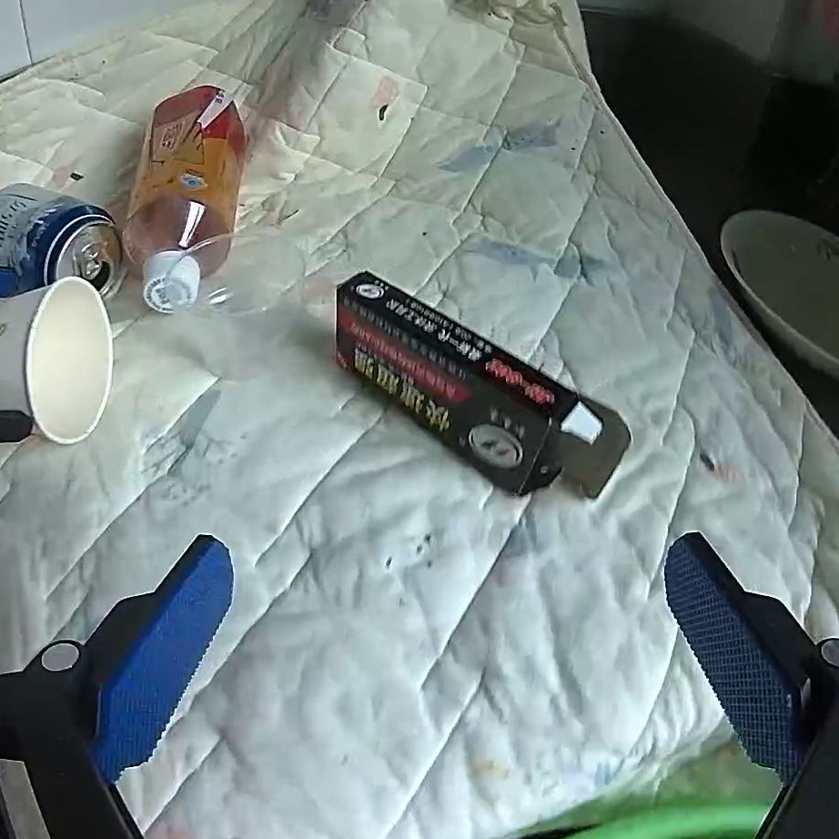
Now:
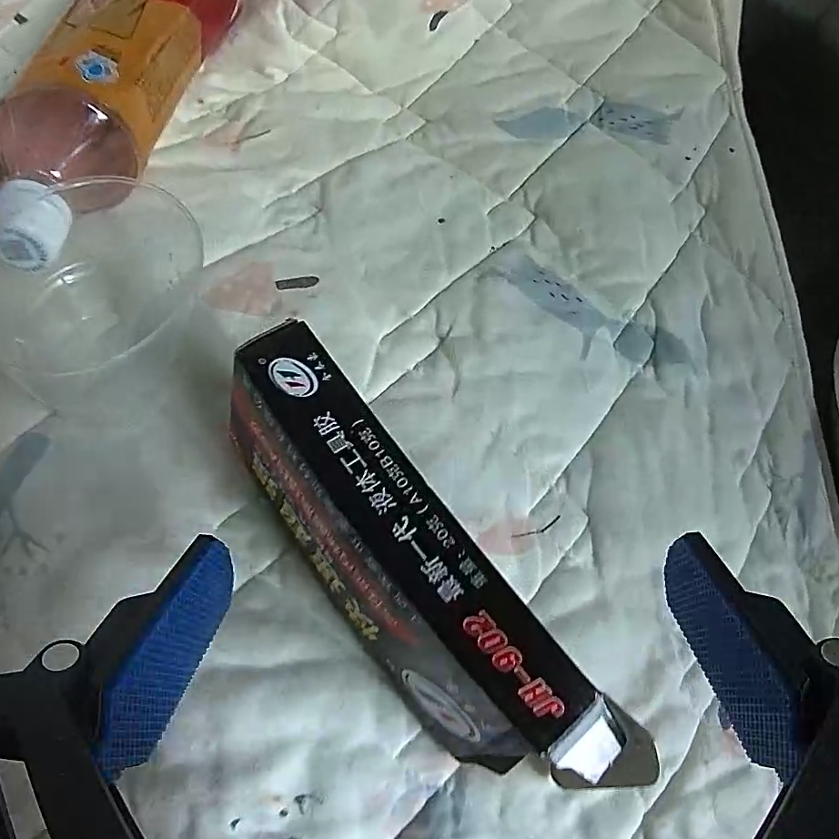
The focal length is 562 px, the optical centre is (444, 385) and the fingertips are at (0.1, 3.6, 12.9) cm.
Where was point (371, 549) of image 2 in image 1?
[431, 347]
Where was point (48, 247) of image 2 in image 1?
[191, 288]
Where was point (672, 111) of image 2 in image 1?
[554, 121]
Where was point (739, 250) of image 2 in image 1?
[624, 193]
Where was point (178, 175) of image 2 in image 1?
[249, 246]
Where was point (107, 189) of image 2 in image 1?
[216, 253]
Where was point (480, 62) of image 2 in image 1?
[419, 132]
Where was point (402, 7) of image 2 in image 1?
[358, 110]
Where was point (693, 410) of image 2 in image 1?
[619, 294]
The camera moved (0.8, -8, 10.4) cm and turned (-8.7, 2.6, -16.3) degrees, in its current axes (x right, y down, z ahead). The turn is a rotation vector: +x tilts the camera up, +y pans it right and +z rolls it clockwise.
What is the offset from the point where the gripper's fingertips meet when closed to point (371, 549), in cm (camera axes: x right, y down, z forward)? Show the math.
Match in image 1: (431, 347)
Lens distortion: small
With the camera's turn undone = (431, 347) rotated by (8.7, -2.6, 16.3) degrees = (429, 255)
Shift in y = 255 - 549 = -294 px
Pixels from centre = 255 - 385 = -130 px
Depth = (focal length · move down - pixels from centre · move ahead) / shift = (562 · (-8) - (-130) · 10.4) / (-294) = (-4496 - (-1352)) / (-294) = -3144 / (-294) = 10.7 cm
Right of the camera = (x - centre x) · depth / focal length = (371 - 444) · 10.7 / 562 = -1.4 cm
Down from the camera = (y - centre y) · depth / focal length = (549 - 385) · 10.7 / 562 = 3.1 cm
Offset = (right, down, depth) - fingertips = (-1.4, 3.1, 10.7) - (0.1, 3.6, 12.9) = (-1.5, -0.5, -2.2) cm
If I closed now, would that point be between the fingertips? yes
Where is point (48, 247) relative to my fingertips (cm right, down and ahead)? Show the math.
Match in image 1: (191, 288)
Lens distortion: too large to triangulate
Depth by eye ≈ 13.8 cm
Right of the camera ≈ -12.2 cm
Down from the camera ≈ -4.3 cm
Offset = (right, down, depth) - fingertips = (-12.2, -4.3, 13.8) - (0.1, 3.6, 12.9) = (-12.3, -7.9, 0.9) cm
If I closed now, would that point be between the fingertips? no
